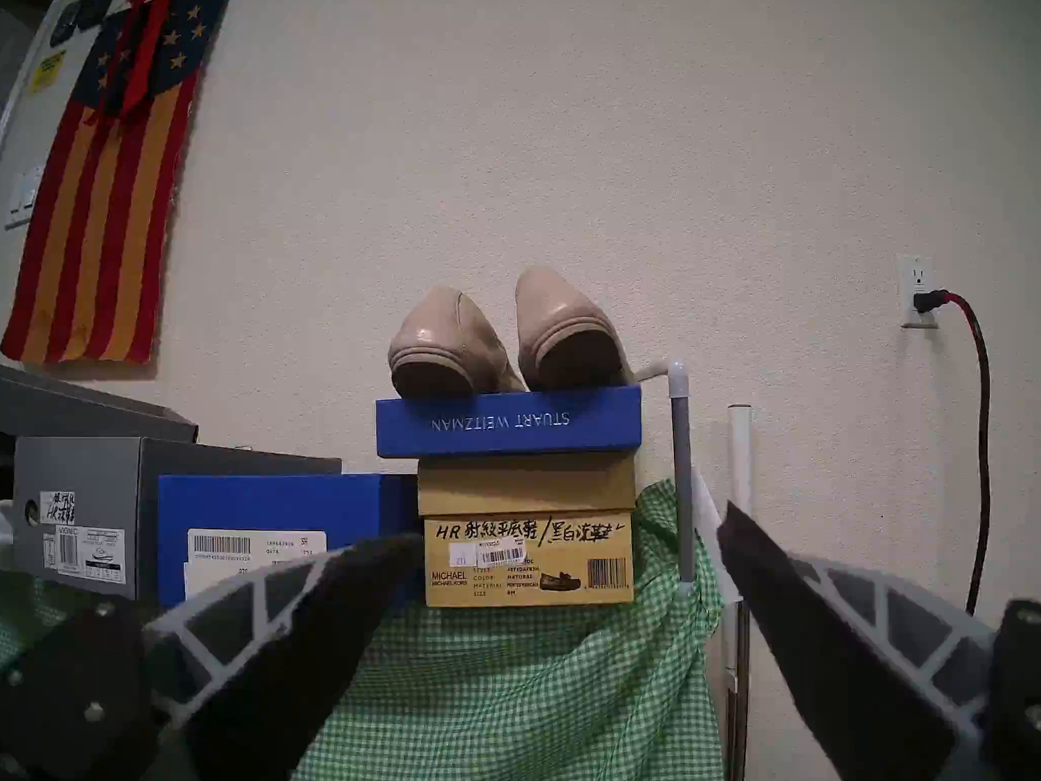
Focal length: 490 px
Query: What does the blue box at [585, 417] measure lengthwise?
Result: 16.6 cm
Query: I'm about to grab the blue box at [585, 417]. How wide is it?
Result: 3.6 cm
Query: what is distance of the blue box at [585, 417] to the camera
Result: 29.0 cm
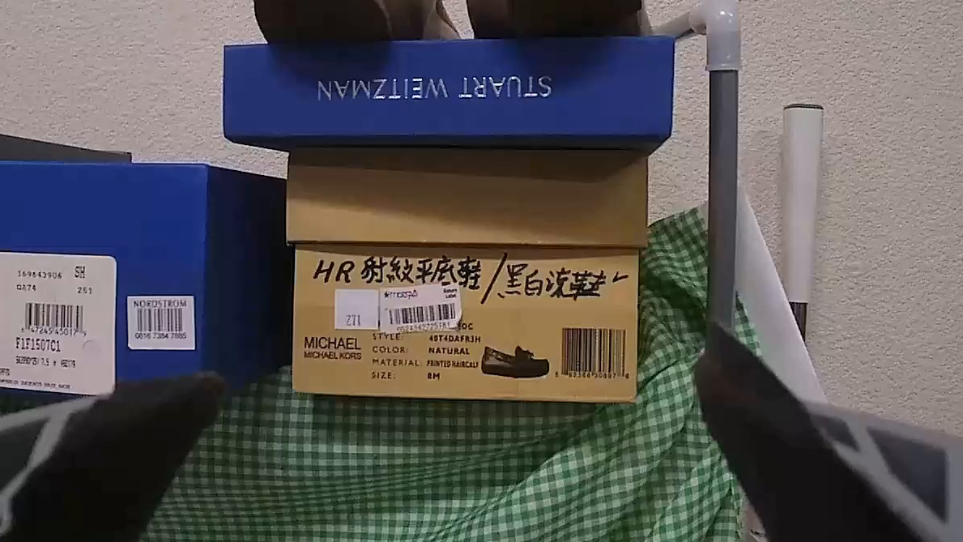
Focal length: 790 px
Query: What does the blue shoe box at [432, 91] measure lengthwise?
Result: 16.6 cm
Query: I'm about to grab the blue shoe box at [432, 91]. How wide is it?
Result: 3.8 cm
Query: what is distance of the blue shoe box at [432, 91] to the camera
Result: 28.3 cm
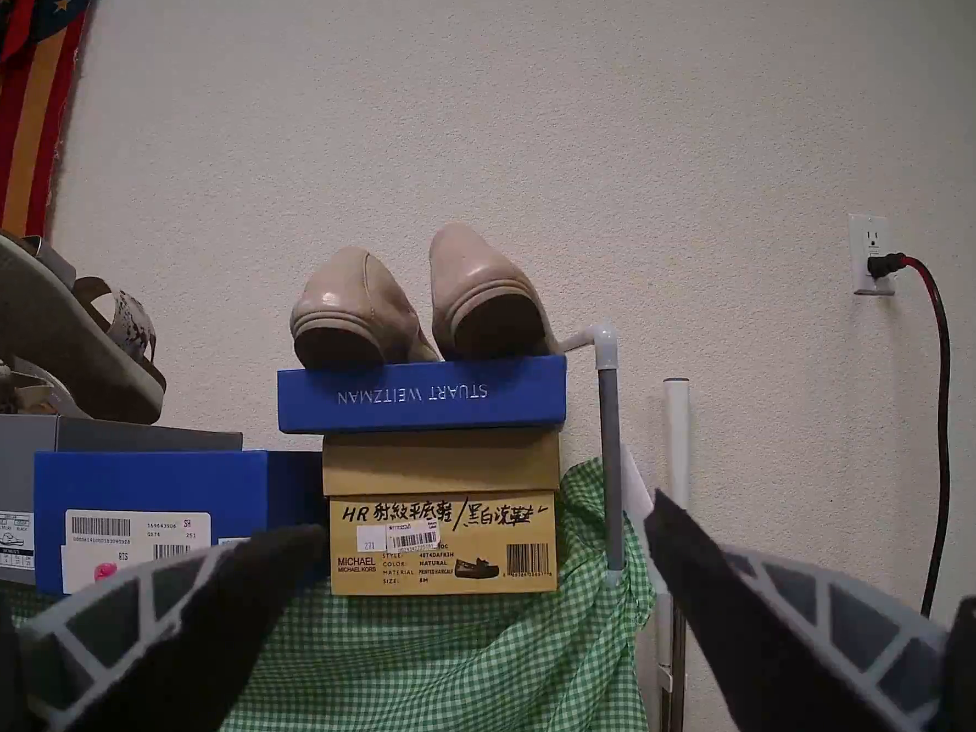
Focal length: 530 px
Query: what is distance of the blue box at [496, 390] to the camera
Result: 29.1 cm
